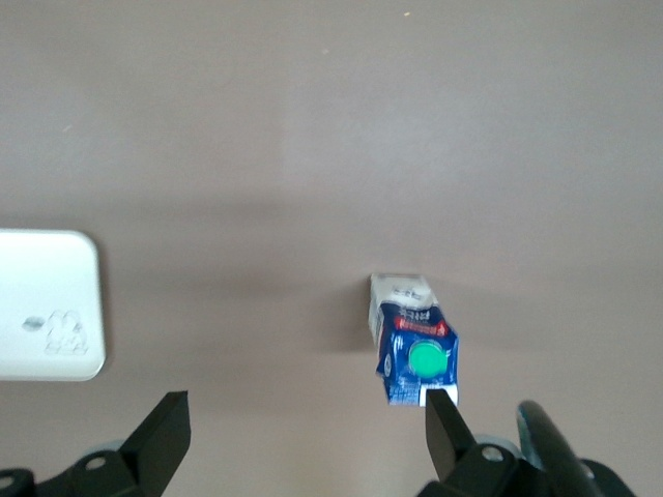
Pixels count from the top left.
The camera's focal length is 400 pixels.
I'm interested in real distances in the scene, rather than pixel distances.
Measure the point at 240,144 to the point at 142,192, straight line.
Roughly 15.2 centimeters.
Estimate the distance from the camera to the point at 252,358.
Roughly 59.5 centimeters.
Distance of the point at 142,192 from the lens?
Roughly 54.8 centimeters.
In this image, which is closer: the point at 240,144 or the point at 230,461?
The point at 240,144.
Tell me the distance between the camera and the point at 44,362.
Roughly 58.5 centimeters.
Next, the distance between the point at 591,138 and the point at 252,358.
Roughly 57.0 centimeters.
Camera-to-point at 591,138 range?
Roughly 54.2 centimeters.
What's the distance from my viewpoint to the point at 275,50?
Roughly 51.7 centimeters.
